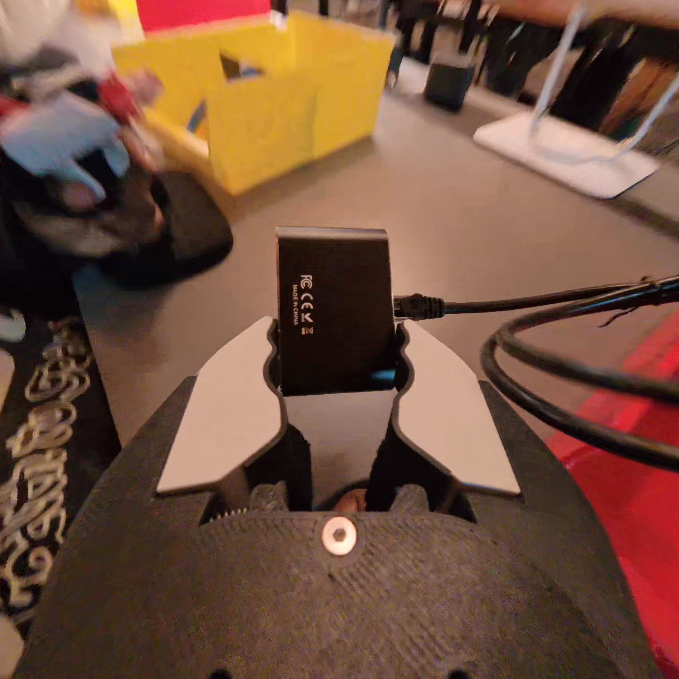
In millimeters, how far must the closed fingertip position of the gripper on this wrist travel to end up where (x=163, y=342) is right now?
170

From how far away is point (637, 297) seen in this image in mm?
127

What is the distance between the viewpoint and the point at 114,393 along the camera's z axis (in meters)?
0.208

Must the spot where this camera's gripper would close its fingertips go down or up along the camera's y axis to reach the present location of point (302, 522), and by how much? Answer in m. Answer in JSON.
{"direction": "down", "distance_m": 0.041}

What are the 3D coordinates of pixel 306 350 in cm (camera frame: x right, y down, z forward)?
(-1.4, 0.5, 12.1)

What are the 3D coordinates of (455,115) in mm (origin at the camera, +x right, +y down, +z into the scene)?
(207, -399, 508)

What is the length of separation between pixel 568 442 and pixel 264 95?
39.3cm

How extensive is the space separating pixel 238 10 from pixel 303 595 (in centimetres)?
100.5

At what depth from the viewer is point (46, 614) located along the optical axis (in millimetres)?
44

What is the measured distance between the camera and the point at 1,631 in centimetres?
13.3

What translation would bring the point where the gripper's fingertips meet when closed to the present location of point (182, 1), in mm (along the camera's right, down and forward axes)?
(-337, -719, 468)

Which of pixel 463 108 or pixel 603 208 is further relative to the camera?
pixel 463 108

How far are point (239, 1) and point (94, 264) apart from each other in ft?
2.494

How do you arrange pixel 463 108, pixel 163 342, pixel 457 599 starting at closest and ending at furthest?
1. pixel 457 599
2. pixel 163 342
3. pixel 463 108

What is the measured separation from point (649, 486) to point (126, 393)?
0.357 meters

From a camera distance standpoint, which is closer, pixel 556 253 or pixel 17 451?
pixel 17 451

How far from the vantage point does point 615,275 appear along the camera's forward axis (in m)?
0.291

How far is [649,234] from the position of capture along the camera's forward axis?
1.085 feet

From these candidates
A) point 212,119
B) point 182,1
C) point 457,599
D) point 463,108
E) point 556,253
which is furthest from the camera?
point 182,1

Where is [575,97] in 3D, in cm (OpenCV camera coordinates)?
(125.9, -129.1, 151.8)

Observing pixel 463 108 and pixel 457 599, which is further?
pixel 463 108

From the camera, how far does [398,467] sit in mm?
74

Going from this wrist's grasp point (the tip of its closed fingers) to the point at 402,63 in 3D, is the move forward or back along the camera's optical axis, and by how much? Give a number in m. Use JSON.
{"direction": "forward", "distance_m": 0.516}

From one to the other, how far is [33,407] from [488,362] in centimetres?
27.7

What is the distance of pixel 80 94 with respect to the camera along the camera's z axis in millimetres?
140

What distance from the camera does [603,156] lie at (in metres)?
0.421

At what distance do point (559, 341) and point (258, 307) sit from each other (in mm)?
264
